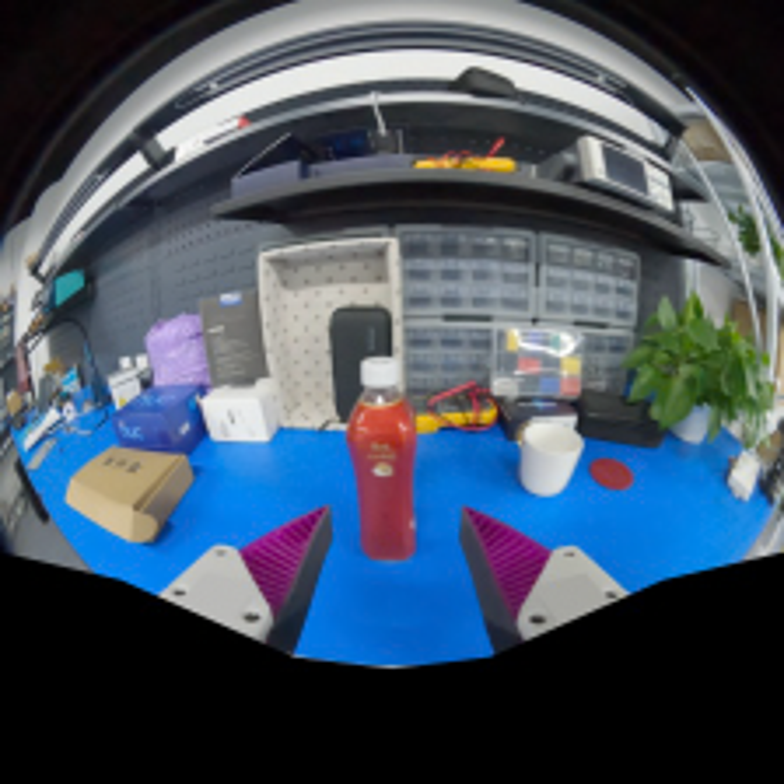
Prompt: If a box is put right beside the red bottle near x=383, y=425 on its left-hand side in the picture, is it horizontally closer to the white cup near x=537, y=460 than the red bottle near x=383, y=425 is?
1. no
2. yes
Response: 1.

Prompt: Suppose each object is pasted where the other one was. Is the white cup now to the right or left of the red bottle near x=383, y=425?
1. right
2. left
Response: 2.

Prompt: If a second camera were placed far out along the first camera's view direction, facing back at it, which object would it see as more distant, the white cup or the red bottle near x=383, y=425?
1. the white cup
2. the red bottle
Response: 2.

